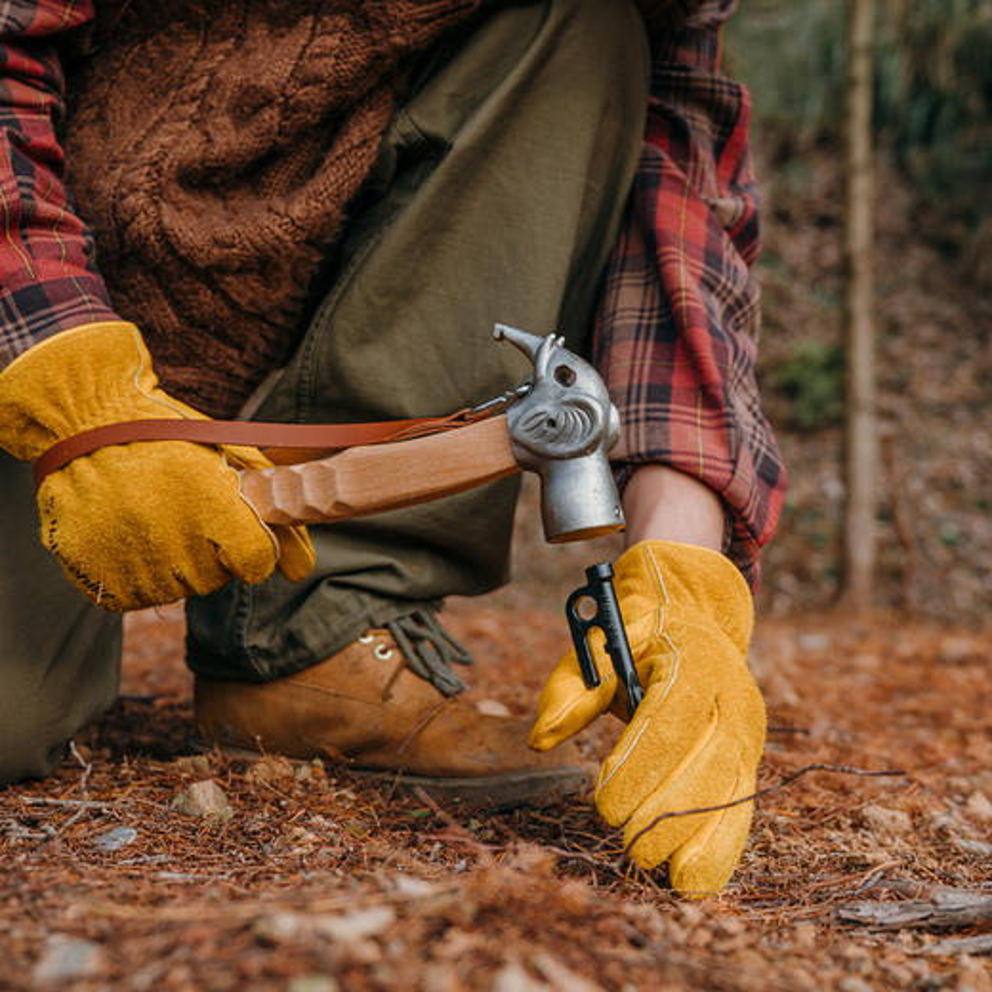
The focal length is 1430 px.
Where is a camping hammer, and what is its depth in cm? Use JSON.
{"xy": [474, 454], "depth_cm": 82.8}
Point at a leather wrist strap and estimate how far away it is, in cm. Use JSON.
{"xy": [248, 435], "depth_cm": 83.9}
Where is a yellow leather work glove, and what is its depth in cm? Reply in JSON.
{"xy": [672, 714], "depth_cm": 81.1}
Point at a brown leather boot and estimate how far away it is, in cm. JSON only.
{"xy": [390, 729], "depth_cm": 98.3}
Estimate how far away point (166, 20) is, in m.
0.989
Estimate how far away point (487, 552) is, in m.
1.054
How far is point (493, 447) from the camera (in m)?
0.828
